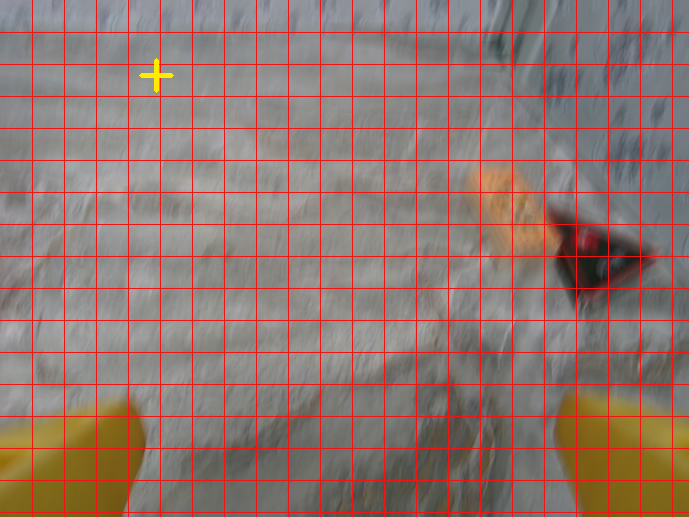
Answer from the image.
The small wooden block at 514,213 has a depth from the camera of 8.6 inches.
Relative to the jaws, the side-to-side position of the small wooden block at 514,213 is 3.4 inches to the right.
